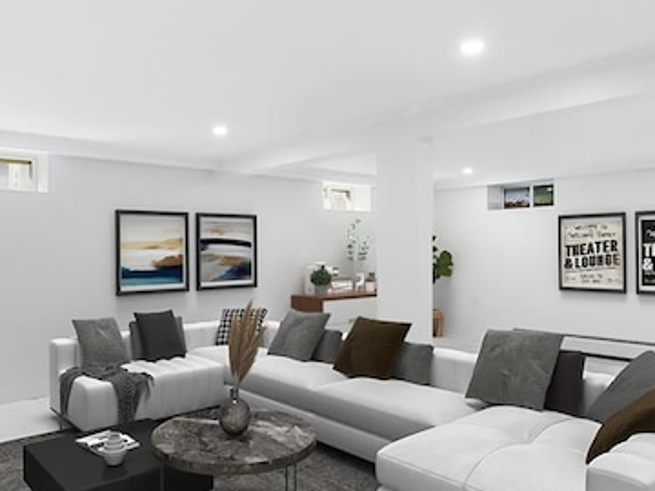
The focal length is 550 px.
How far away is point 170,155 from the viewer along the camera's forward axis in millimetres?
5975

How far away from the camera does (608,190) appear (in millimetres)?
7367

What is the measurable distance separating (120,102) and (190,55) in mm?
1140

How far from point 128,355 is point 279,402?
1484mm

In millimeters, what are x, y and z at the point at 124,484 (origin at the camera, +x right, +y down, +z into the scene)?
(-997, 1172, 2628)

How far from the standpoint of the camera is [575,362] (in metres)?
3.32

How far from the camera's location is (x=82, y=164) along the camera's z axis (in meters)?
5.43

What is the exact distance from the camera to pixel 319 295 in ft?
24.2

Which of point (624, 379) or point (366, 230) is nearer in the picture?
point (624, 379)

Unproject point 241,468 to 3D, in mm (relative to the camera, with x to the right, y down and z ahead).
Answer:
(-388, 987, 2421)

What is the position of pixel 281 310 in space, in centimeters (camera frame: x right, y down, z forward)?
(-63, 85, 725)

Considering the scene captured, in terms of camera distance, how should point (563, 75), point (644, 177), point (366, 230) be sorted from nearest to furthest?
point (563, 75)
point (644, 177)
point (366, 230)

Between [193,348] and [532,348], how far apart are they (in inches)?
126

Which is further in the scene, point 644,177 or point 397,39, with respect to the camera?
point 644,177

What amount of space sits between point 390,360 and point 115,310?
318 cm

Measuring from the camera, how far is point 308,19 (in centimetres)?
271

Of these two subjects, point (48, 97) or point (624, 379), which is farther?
point (48, 97)

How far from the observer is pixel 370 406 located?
3.46 meters

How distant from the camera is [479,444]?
265 cm

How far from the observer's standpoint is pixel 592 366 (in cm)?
674

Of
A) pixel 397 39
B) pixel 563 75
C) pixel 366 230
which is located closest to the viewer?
pixel 397 39

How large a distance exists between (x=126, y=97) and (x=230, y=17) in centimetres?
155

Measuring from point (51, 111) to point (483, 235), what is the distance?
6.39 metres
